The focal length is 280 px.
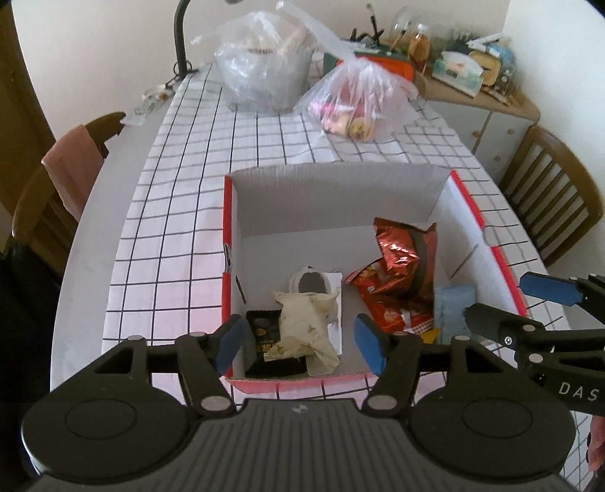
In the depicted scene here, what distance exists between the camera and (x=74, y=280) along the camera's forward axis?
1.033 ft

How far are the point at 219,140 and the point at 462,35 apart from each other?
3.256 ft

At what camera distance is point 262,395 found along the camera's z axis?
25.7 centimetres

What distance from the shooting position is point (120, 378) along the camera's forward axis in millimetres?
61

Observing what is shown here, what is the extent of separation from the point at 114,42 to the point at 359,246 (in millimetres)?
942

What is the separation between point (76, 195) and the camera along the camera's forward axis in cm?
54.4

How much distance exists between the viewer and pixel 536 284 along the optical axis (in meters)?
0.150

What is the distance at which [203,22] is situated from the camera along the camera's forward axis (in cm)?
60.9

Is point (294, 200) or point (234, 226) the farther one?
point (294, 200)

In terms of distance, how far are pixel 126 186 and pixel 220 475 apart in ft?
1.657

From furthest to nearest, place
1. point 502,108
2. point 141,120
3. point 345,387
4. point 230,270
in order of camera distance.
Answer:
point 502,108, point 141,120, point 345,387, point 230,270

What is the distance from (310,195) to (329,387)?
0.694ft

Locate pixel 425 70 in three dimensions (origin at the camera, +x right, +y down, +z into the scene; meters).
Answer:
(0.411, -0.594, 0.717)

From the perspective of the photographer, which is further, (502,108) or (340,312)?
(502,108)

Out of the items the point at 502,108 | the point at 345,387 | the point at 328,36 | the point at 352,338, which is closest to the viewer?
the point at 345,387

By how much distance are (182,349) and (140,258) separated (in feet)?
1.021

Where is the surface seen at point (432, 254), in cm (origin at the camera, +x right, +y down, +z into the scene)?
(13.4, 0.2, 26.5)

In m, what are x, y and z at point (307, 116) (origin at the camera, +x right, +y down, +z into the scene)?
(0.017, -0.272, 0.520)

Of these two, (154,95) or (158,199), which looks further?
(154,95)

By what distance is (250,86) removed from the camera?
49.1cm

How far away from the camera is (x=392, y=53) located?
0.468 m

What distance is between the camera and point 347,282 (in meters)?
0.317

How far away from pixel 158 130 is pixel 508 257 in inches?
28.13
